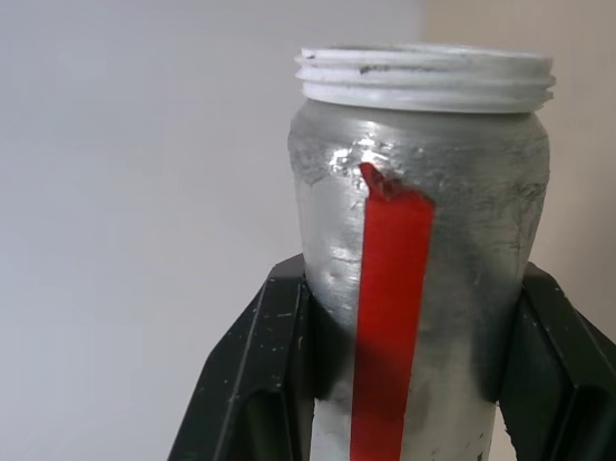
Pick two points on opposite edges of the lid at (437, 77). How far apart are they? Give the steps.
Real size ≈ 3.8 cm
Edges: (297, 72), (554, 82)
Apparent size = √((554 - 297)² + (82 - 72)²) = 257 px
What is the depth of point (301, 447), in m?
0.067
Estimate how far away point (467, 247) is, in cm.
6.3
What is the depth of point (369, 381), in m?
0.071
